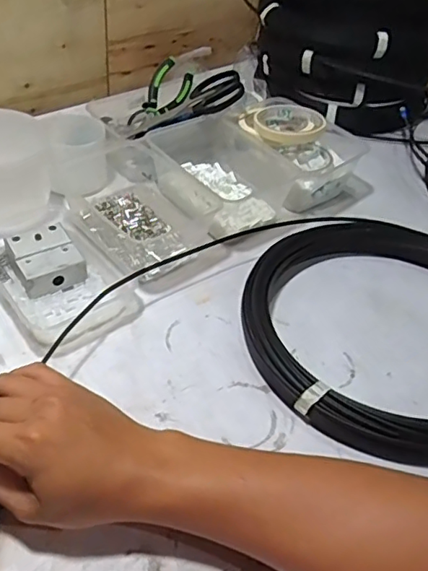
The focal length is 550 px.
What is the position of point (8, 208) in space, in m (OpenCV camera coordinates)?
(-0.241, -0.090, 0.631)

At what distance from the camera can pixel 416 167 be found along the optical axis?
79.7 centimetres

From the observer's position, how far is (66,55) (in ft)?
3.063

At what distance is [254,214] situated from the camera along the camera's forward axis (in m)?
0.653

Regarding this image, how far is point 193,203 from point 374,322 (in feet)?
0.780

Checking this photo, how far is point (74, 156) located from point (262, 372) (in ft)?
1.169

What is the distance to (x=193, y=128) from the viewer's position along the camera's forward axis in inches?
29.27

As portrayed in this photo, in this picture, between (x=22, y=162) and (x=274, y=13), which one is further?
(x=274, y=13)

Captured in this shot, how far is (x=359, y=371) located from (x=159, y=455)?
22.8 cm

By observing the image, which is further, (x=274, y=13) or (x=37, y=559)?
(x=274, y=13)

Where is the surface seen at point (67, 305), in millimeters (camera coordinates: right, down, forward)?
(-147, 20, 548)

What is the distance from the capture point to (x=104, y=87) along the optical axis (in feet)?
3.355

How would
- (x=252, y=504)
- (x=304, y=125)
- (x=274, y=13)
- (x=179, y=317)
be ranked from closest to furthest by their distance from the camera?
1. (x=252, y=504)
2. (x=179, y=317)
3. (x=304, y=125)
4. (x=274, y=13)

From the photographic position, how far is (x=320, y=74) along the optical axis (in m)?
0.809

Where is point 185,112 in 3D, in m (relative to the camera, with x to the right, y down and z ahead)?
(-0.037, -0.230, 0.722)

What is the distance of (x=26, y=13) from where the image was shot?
846 mm

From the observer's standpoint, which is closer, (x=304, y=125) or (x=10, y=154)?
(x=10, y=154)

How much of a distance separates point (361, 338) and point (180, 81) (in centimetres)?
45.8

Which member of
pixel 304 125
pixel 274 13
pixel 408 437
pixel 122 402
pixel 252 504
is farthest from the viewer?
pixel 274 13

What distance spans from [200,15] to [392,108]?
471 mm

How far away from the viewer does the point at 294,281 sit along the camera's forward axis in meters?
0.599

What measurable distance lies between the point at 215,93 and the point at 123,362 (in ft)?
1.300

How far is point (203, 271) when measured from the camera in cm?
61.2
